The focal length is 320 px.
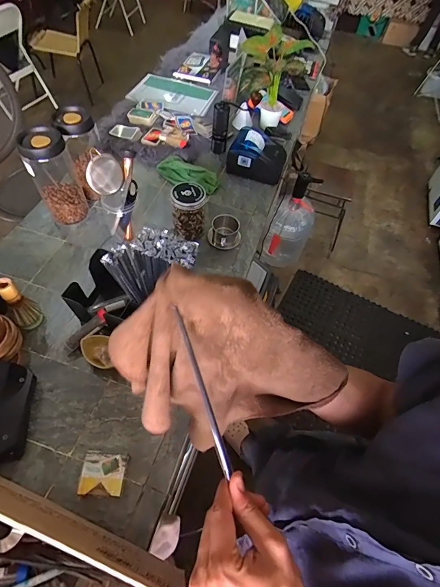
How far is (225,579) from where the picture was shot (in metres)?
0.242

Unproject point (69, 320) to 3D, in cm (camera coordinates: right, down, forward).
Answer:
(-34.8, 6.3, 75.0)

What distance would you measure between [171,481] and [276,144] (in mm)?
1028

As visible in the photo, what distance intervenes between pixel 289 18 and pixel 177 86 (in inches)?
30.09

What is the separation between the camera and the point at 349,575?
308 millimetres

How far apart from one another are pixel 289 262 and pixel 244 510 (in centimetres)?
196.3

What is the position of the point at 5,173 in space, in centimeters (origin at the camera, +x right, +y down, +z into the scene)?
(-86.6, -48.4, 130.9)

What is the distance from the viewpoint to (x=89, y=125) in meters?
0.837

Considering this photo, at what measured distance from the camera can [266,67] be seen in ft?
3.565

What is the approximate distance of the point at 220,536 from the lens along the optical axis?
26.3 cm

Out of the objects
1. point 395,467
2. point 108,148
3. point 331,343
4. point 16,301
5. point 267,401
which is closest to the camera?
point 395,467

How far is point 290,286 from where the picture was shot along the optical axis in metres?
2.077

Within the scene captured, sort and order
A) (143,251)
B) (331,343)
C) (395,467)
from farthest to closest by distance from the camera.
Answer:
(331,343)
(143,251)
(395,467)

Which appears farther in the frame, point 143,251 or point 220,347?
point 143,251

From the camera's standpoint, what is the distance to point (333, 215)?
239.9 centimetres

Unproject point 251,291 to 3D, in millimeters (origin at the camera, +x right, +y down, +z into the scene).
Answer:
(34, -2, 344)

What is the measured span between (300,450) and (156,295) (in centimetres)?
40.6

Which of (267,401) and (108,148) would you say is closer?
(267,401)

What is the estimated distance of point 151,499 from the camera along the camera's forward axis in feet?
1.883

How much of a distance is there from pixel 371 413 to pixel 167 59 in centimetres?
171.4

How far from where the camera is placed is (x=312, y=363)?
374mm

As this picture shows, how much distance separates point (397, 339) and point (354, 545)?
1.900 meters

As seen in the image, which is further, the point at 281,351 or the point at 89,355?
the point at 89,355
